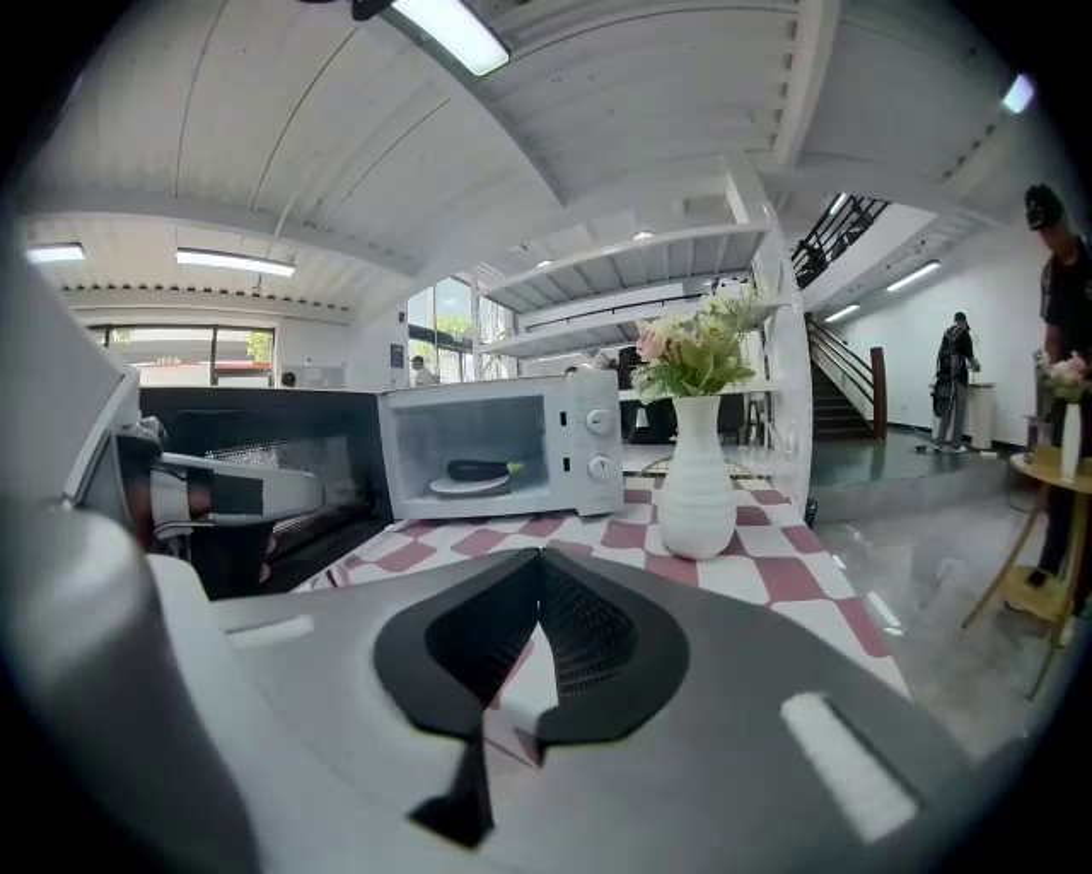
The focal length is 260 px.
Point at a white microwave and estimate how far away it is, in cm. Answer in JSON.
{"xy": [533, 444], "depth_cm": 50.7}
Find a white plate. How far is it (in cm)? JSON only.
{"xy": [446, 487], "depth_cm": 45.9}
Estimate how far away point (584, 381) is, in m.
0.398
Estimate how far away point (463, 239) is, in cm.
229.4
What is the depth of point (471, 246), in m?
2.312
